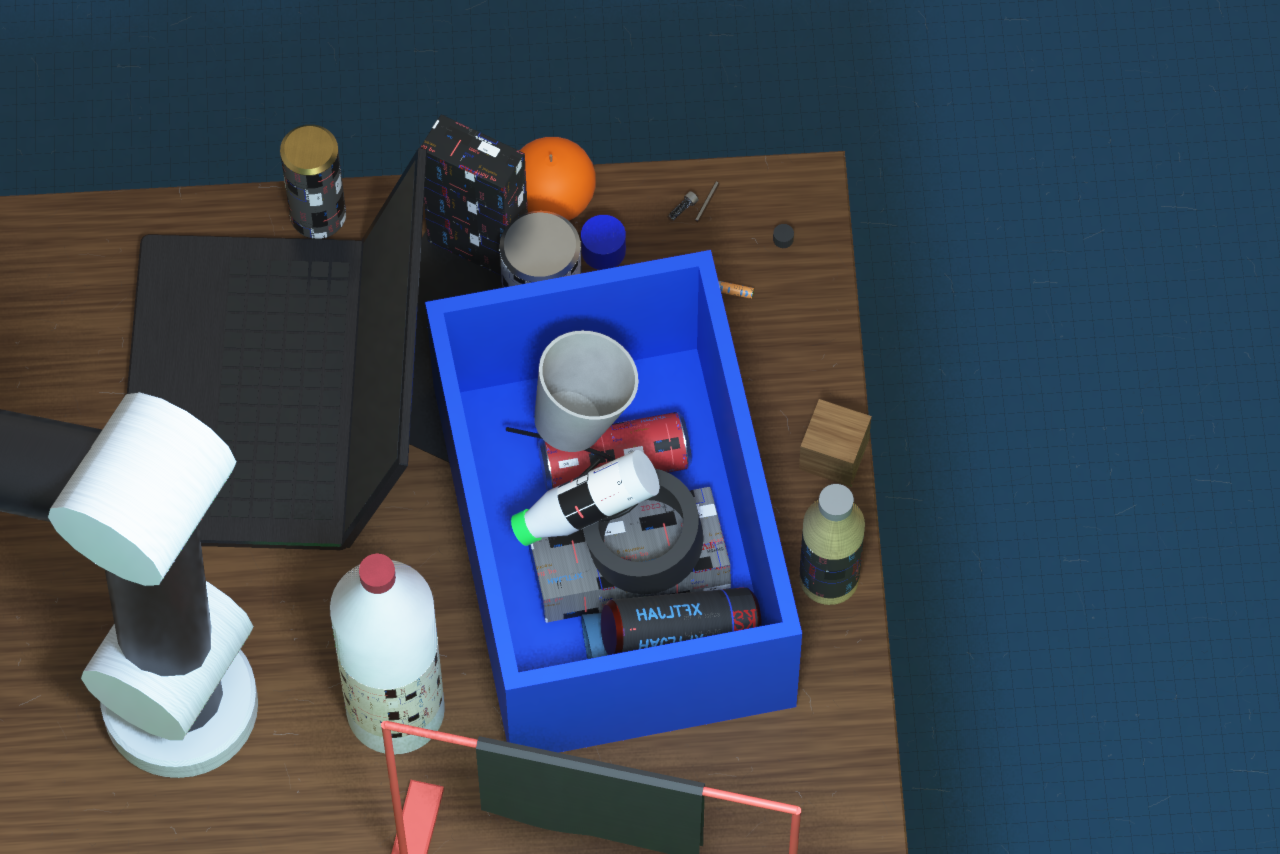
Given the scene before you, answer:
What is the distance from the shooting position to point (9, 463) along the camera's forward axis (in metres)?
3.650

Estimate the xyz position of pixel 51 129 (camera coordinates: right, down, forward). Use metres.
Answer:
(-0.674, -0.341, 5.218)

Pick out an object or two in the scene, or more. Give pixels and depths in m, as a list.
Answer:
- cap (783,236): 4.265 m

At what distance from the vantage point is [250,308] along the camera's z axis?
4.234 metres

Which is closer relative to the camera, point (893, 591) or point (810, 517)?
point (810, 517)

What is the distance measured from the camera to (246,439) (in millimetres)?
4177

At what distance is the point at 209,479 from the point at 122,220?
728 millimetres

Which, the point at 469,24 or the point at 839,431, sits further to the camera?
the point at 469,24

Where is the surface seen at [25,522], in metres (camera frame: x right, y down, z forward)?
(-0.561, 0.087, 4.156)

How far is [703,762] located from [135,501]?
70.2 cm

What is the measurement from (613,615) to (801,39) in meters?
1.452

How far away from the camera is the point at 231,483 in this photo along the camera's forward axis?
415.9 centimetres

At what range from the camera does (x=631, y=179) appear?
169.54 inches

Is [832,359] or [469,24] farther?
[469,24]

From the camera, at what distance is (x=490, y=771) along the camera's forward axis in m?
3.723

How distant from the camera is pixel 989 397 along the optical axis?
16.638ft

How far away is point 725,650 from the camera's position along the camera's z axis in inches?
154.35

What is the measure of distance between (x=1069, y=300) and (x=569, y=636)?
1.204 metres
